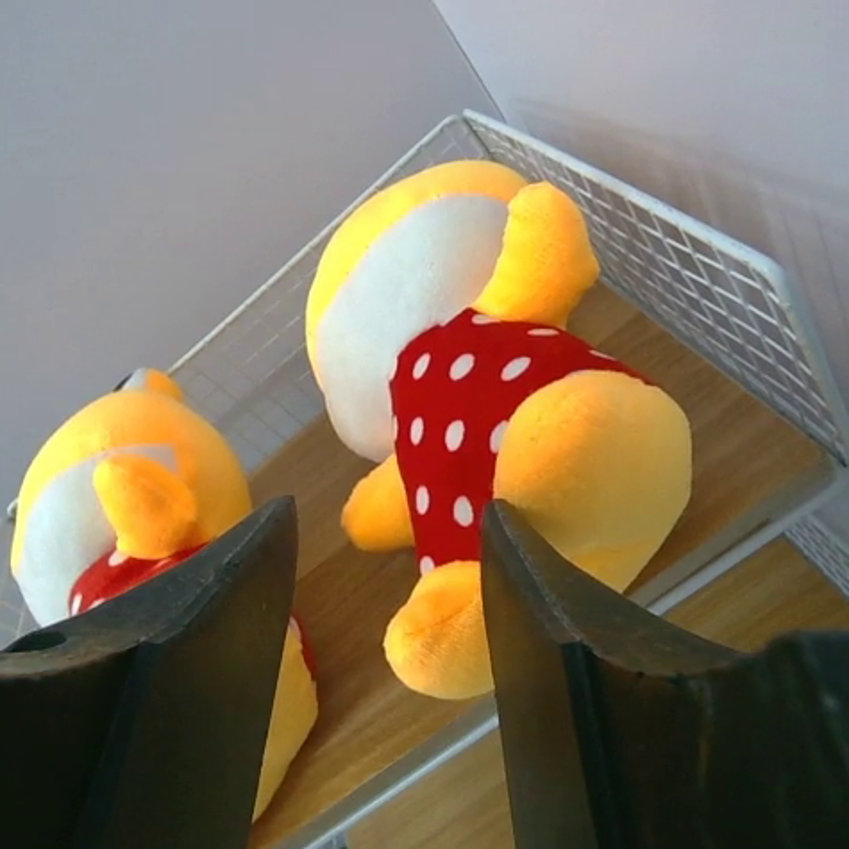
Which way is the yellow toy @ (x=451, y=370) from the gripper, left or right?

Right

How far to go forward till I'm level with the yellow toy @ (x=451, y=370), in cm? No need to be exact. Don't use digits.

Six centimetres

